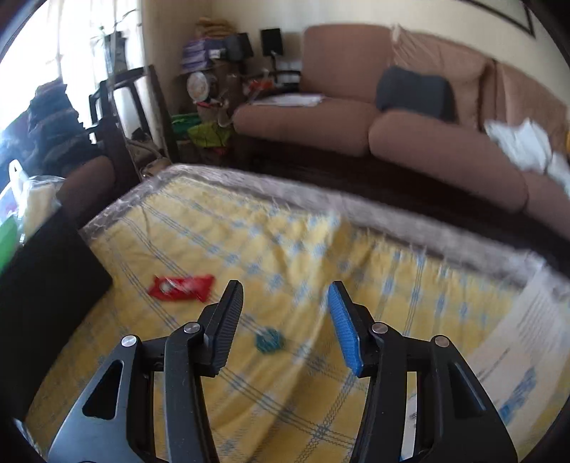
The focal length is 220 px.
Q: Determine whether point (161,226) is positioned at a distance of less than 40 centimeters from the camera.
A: Yep
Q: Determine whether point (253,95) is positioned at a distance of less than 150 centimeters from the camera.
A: Yep
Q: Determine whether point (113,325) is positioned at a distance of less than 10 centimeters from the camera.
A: Nope
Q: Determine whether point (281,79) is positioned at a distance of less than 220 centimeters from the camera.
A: Yep
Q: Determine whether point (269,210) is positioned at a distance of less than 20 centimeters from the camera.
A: Nope
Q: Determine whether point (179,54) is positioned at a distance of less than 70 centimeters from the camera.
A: Nope
